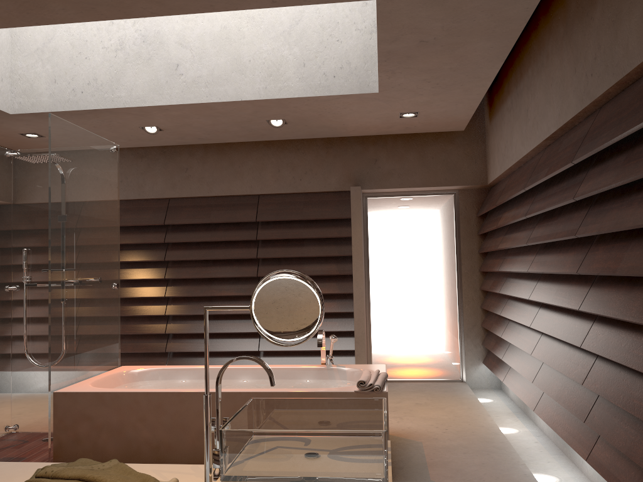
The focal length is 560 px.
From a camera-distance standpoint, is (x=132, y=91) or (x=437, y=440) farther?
(x=132, y=91)

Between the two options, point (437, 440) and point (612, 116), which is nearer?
point (612, 116)

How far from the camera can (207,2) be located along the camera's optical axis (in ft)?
8.85

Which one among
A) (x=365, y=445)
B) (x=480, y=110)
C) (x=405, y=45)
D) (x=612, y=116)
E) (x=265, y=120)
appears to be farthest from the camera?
(x=480, y=110)

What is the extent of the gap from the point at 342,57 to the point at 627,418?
9.89 ft

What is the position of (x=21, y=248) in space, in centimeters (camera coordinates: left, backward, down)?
(235, -436, 6)

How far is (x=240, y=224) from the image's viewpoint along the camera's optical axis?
583 cm

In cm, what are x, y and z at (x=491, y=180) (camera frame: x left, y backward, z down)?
(-163, -534, -58)

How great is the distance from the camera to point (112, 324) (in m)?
4.13

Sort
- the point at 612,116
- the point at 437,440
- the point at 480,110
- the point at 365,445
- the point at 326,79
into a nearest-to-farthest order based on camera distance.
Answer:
the point at 365,445, the point at 612,116, the point at 437,440, the point at 326,79, the point at 480,110

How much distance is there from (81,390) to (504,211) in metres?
3.55

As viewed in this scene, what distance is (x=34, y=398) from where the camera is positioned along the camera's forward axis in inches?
169

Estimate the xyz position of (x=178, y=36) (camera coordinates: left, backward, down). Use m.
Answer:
(1.11, -4.33, -1.60)

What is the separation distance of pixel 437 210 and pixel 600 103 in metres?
3.10

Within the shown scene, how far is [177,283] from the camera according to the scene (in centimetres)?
586

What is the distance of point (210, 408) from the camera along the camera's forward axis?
1.38 m

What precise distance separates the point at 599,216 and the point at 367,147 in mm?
3303

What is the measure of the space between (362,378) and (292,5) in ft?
6.71

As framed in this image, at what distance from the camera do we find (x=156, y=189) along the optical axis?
5938mm

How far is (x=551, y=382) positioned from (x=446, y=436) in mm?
863

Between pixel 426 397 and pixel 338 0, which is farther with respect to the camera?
pixel 426 397

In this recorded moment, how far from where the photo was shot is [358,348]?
5.37 meters

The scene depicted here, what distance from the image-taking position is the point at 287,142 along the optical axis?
580 centimetres
